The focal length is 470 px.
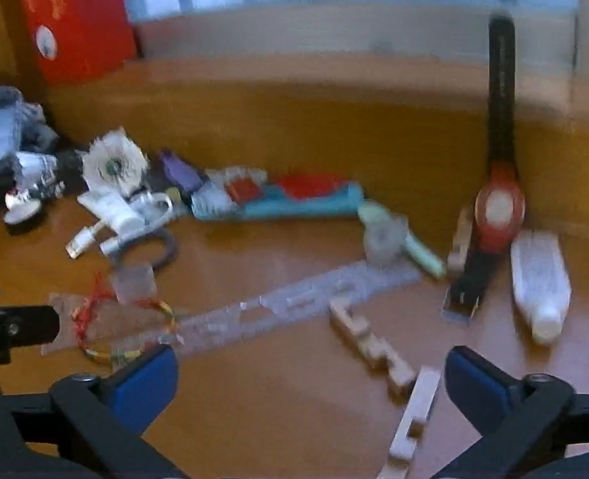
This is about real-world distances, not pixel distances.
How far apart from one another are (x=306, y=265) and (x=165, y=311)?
0.103m

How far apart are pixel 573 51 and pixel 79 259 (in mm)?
473

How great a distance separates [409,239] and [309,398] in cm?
13.5

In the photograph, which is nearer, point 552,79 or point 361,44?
point 552,79

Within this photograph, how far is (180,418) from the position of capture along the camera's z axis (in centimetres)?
24.3

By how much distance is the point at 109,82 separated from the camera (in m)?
0.505

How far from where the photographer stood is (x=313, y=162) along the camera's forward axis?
0.400 metres

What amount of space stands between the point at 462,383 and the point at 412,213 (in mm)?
259

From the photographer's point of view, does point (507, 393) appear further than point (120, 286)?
No

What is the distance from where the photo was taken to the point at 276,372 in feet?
0.855

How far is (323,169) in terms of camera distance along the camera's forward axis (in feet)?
1.309

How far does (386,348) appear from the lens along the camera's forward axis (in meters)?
0.256

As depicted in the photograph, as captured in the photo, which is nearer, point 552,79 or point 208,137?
point 552,79

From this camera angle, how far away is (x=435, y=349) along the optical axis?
256mm

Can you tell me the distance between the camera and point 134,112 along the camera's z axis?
0.475m

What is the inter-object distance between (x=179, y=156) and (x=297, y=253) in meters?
0.201

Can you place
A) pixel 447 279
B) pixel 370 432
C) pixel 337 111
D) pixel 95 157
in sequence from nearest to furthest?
1. pixel 370 432
2. pixel 447 279
3. pixel 337 111
4. pixel 95 157

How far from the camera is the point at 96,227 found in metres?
0.387

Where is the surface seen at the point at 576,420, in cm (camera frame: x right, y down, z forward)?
(5.5, 3.6, 7.7)

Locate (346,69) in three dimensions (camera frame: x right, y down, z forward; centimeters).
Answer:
(4.4, -14.5, 38.7)

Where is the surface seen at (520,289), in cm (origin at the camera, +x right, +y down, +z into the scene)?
(13.9, 3.1, 27.0)

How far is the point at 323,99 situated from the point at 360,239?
0.376 feet

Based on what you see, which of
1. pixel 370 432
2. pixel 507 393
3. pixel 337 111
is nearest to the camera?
pixel 507 393
